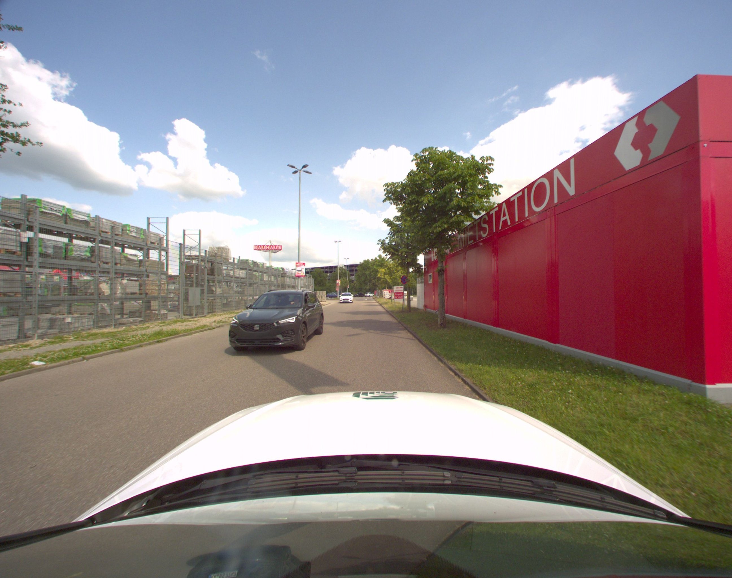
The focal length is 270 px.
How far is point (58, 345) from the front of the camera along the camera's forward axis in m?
7.95

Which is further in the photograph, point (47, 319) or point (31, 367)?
point (47, 319)

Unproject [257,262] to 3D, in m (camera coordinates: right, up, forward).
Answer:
(-11.25, 2.40, 27.23)

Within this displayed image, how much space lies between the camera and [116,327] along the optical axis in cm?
1134

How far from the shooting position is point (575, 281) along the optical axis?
16.0 ft

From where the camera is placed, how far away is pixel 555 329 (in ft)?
17.7

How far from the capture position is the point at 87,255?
1052cm

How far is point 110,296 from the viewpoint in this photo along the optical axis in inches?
442

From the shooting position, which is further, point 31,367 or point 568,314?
point 31,367

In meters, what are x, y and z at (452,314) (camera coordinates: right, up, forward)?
(3.53, -1.16, 11.85)

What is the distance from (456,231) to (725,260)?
779 centimetres

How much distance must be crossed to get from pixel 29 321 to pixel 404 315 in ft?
45.4

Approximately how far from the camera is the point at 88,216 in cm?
1062

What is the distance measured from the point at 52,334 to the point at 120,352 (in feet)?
13.2

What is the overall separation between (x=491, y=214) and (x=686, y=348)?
567cm

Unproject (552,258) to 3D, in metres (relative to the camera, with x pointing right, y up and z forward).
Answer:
(3.63, 0.57, 5.49)

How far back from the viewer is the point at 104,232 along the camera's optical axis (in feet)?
37.2

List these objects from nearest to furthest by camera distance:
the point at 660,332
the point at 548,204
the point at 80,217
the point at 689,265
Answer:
the point at 689,265 < the point at 660,332 < the point at 548,204 < the point at 80,217

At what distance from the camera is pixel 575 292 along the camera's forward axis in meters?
4.87

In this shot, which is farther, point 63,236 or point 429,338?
point 63,236

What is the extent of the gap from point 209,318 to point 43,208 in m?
8.45

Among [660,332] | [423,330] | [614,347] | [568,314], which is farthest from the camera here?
[423,330]

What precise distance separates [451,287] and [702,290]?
8.79 metres
